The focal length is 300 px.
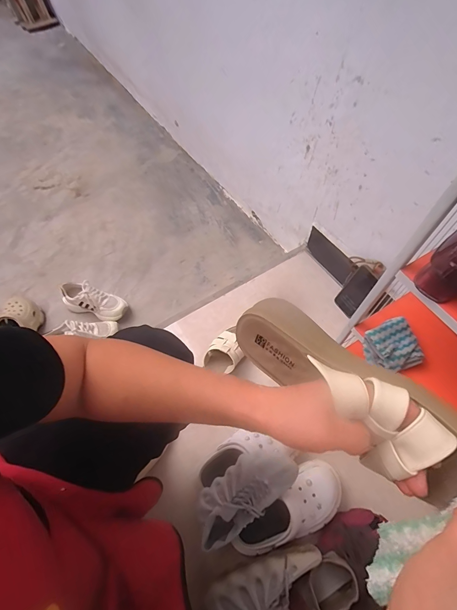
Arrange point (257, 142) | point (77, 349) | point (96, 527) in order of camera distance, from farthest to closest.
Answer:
1. point (257, 142)
2. point (96, 527)
3. point (77, 349)

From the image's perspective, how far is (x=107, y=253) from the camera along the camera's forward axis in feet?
3.980

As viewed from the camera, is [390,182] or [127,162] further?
[127,162]

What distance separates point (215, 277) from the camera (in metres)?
1.198

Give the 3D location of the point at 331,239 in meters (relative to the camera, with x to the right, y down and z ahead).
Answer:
(0.322, -0.205, 0.925)

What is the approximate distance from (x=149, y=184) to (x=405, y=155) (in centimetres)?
116.0

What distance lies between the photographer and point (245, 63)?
1.048 meters

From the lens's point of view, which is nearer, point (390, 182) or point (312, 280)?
point (390, 182)

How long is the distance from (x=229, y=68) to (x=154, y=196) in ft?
1.986

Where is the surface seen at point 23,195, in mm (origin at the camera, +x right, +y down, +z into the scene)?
(-962, -513, 1386)

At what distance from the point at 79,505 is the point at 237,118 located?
1.287 m

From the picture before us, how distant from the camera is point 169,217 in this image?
53.17 inches

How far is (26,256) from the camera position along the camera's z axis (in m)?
1.188

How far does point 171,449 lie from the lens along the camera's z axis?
736mm

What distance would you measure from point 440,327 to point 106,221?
50.29 inches

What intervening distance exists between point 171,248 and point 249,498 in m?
0.967

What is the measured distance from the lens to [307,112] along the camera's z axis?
779 mm

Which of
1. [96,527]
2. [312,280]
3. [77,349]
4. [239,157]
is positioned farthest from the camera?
[239,157]

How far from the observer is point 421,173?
0.595m

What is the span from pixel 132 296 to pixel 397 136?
939 mm

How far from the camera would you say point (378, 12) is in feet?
1.718

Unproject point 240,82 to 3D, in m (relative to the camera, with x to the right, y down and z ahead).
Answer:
(0.044, -0.824, 1.099)

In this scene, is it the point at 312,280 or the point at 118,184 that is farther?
the point at 118,184
